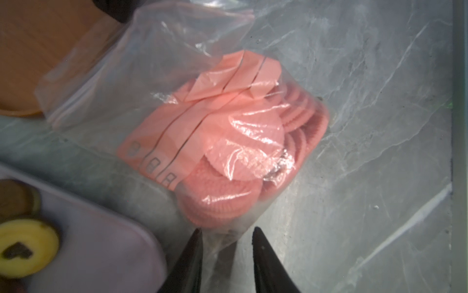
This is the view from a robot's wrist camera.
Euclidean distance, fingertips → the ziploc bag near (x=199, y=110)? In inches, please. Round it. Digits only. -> 3
